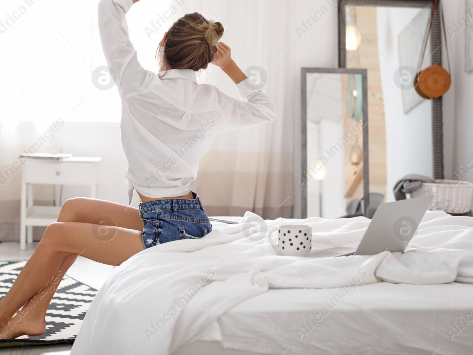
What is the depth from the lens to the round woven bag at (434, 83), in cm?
334.8
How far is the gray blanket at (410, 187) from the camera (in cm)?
301.6
